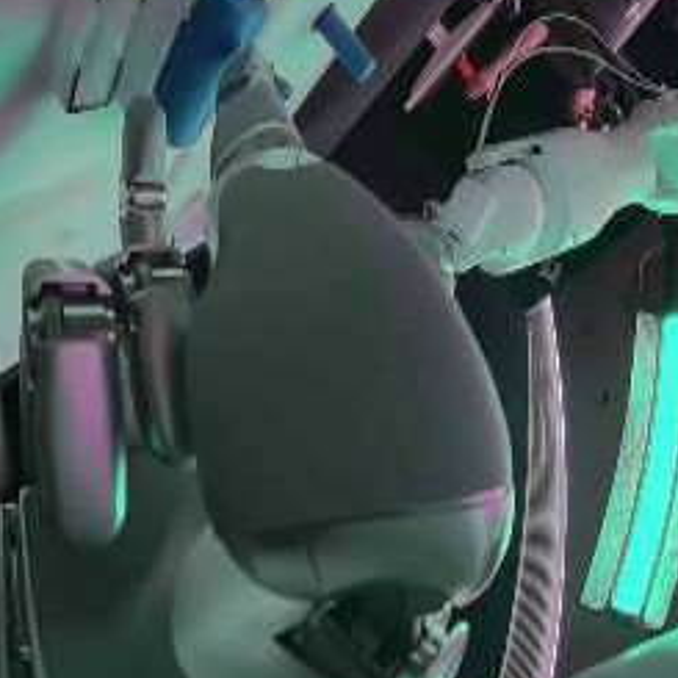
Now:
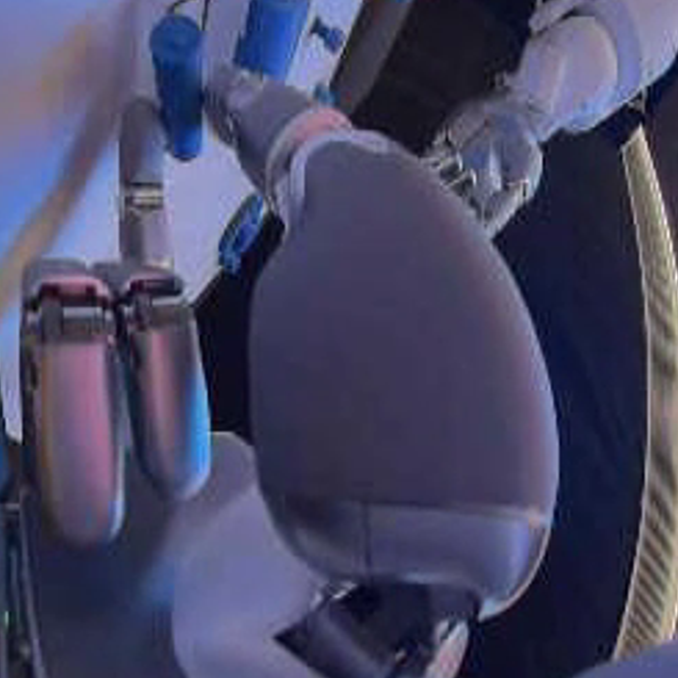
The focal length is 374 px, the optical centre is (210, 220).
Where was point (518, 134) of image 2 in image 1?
[440, 257]
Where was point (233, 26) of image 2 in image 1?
[178, 1]
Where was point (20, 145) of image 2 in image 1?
out of view
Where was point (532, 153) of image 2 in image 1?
[450, 279]
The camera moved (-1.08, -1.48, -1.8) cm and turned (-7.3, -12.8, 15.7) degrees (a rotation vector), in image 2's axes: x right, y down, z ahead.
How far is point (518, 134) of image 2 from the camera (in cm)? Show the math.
In image 1: (440, 257)
Lens distortion: too large to triangulate
Depth by eye ≈ 30.0 cm
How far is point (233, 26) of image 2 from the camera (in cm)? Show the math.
In image 1: (178, 1)
Lens distortion: too large to triangulate
Depth by eye ≈ 12.9 cm
